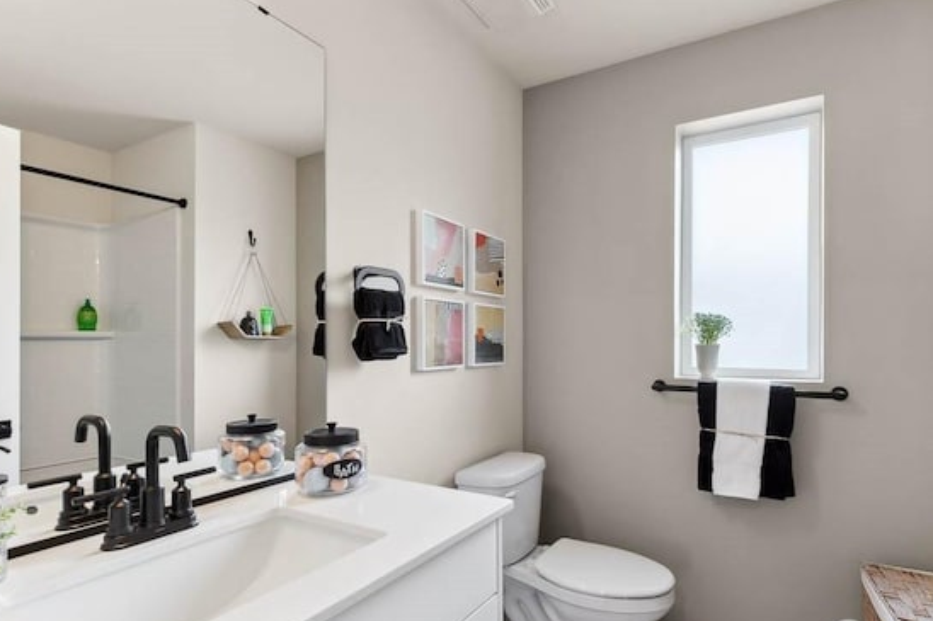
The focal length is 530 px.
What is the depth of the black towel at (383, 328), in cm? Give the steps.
Edge pixels: (378, 288), (378, 360)
Physical size ≈ 20.2 cm
Size in the image = 360 - 288 = 72 px
Distance from the camera = focal length * physical size / size in the image = 530 * 20.2 / 72 = 148.7 cm
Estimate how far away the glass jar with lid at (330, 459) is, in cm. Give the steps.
Edge pixels: (330, 421), (330, 496)
Physical size ≈ 16.8 cm
Size in the image = 496 - 421 = 75 px
Distance from the camera = focal length * physical size / size in the image = 530 * 16.8 / 75 = 118.7 cm
